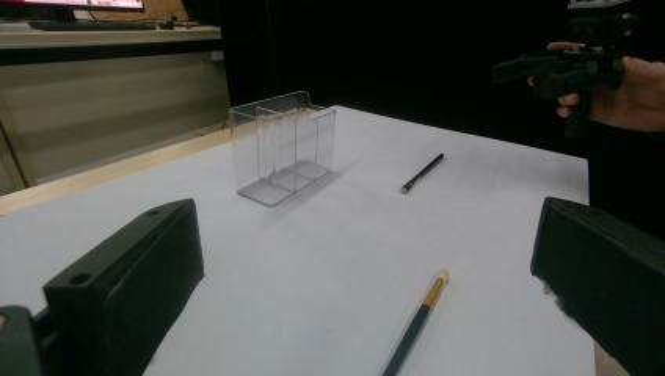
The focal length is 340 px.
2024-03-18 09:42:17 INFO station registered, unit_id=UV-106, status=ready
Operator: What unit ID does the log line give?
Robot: UV-106
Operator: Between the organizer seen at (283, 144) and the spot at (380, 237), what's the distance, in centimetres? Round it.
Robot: 14 cm
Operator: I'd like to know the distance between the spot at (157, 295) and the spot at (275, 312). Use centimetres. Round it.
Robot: 19 cm
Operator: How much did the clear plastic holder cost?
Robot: Can't tell from the photo.
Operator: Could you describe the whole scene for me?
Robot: A table covered in white holds a clear plastic holder with compartments and two slim brushes, one dark and one with a teal handle. Dark gripper jaws frame the view on both sides, and a hand holding a black device is at the upper right. Behind the table are a black backdrop and a desk with a keyboard and part of a screen.
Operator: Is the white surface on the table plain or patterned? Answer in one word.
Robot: Plain
